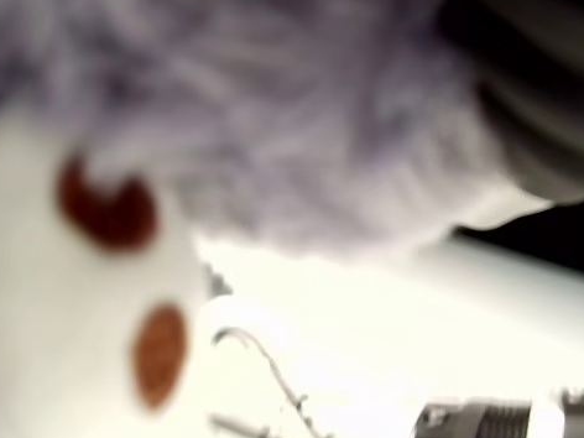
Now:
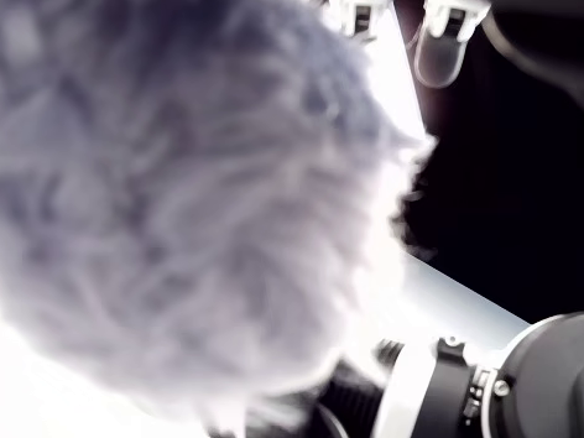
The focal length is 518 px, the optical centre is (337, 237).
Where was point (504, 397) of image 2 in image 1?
out of view
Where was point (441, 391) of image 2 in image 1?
out of view
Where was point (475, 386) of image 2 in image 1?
out of view
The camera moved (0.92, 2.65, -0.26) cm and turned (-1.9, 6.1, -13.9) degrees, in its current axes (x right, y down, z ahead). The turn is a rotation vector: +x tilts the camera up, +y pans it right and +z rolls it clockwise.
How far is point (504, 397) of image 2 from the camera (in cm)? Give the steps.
Same point in image 1: out of view, so can't triangulate
Depth by eye ≈ 13.5 cm
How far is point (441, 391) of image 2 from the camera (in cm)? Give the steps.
Same point in image 1: out of view, so can't triangulate
Depth by eye ≈ 14.3 cm
